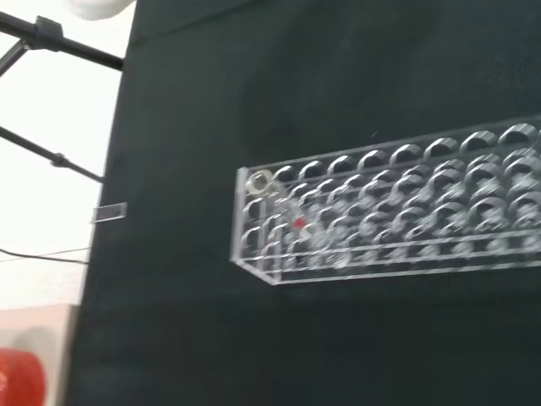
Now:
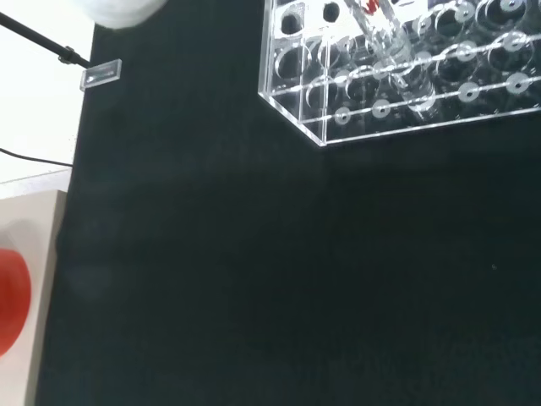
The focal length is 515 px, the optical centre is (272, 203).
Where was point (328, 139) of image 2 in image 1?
[279, 281]
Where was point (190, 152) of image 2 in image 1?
[179, 282]
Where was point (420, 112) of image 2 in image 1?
[338, 270]
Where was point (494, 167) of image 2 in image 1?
[383, 310]
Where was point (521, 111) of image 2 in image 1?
[400, 273]
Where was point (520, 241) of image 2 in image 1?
[398, 362]
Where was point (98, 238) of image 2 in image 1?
[105, 346]
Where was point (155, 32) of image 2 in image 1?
[154, 186]
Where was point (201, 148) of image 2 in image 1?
[188, 279]
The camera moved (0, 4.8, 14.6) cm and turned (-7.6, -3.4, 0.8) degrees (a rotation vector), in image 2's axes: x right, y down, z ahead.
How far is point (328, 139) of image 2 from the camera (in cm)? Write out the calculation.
Same point in image 1: (279, 281)
Lens distortion: small
Without the rotation = (279, 281) rotated by (7.6, 3.4, -0.8) degrees = (310, 212)
Shift in y = 212 − 139 = 73 px
Pixels from centre = 212 − 203 = 9 px
Depth = (focal length × move down − pixels from centre × move ahead) / shift = (515 × 4.8 − 9 × 14.6) / 73 = (2472 − 131.4) / 73 = 2340.6 / 73 = 32.1 cm
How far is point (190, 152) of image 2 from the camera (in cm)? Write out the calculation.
Same point in image 1: (179, 282)
Lens distortion: small
Without the rotation = (179, 282) rotated by (7.6, 3.4, -0.8) degrees = (212, 214)
Shift in y = 214 − 152 = 62 px
Pixels from centre = 214 − 203 = 11 px
Depth = (focal length × move down − pixels from centre × move ahead) / shift = (515 × 4.8 − 11 × 14.6) / 62 = (2472 − 160.6) / 62 = 2311.4 / 62 = 37.3 cm
